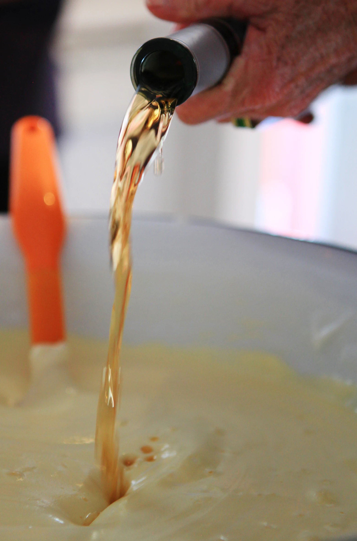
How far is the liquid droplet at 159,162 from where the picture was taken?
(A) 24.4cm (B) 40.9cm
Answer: B
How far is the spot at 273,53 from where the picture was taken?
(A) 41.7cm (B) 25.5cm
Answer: A
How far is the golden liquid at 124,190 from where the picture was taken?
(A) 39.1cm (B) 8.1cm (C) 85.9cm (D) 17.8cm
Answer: A
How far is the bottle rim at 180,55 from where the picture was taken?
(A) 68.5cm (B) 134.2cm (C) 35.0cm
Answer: C
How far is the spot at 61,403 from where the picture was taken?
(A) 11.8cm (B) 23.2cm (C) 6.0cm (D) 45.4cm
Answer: D
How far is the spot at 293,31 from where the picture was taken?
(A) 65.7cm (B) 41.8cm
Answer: B
